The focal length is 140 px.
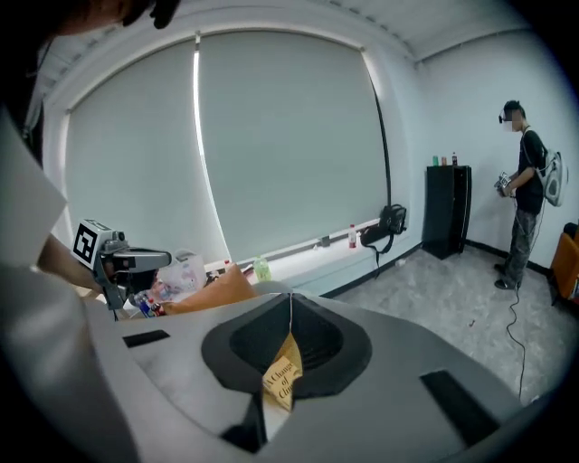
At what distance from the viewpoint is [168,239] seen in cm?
74.8

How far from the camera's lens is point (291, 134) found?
0.809m

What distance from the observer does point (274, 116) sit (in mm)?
698

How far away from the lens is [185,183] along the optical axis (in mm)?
665

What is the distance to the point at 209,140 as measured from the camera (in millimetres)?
626

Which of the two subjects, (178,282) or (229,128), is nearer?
(229,128)

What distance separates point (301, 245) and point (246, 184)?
0.672m

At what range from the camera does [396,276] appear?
3.557 feet

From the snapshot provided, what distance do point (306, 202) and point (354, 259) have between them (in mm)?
601

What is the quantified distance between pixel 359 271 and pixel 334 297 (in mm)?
316

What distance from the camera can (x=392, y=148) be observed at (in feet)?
3.585

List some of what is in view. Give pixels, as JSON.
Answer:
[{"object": "tan paperback book", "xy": [283, 375]}]

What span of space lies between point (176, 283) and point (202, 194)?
0.632m

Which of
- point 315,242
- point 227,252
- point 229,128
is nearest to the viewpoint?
point 229,128

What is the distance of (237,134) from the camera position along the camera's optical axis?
0.683 m

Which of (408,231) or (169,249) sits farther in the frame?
(408,231)

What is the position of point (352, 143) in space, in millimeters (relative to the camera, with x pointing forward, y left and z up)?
(1021, -542, 749)

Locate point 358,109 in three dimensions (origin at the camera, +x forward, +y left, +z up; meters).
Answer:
(0.912, -0.610, 1.063)
